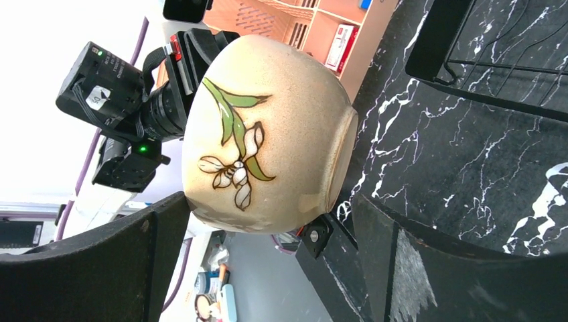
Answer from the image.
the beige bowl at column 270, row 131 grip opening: 8.0 centimetres.
